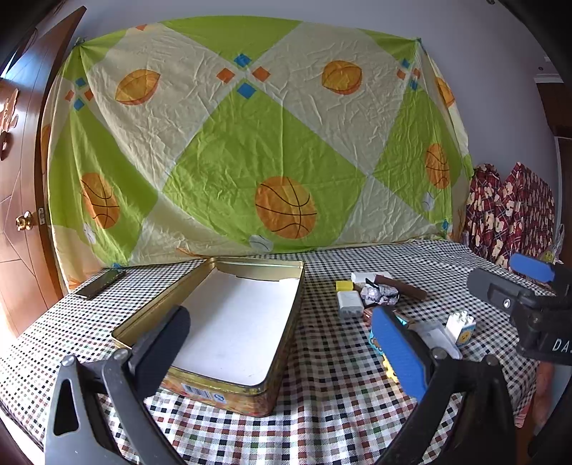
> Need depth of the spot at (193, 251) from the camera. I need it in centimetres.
55.7
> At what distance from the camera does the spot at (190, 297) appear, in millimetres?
358
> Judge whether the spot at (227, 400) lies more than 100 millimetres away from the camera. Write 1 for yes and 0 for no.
1
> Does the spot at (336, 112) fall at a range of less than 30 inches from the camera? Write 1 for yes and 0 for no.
1
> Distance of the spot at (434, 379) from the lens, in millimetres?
49
